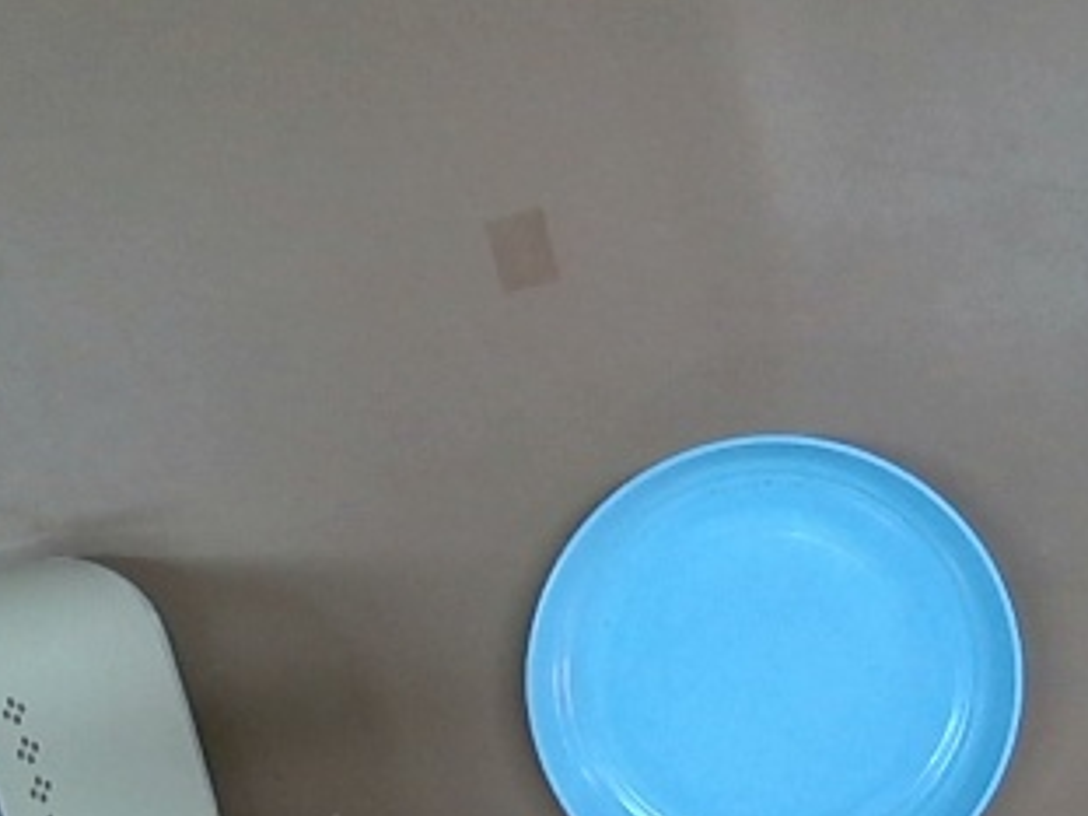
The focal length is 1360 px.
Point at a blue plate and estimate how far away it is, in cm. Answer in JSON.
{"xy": [774, 635], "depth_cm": 55.7}
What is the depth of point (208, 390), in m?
0.562
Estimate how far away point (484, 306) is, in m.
0.554
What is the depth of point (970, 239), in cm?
54.5
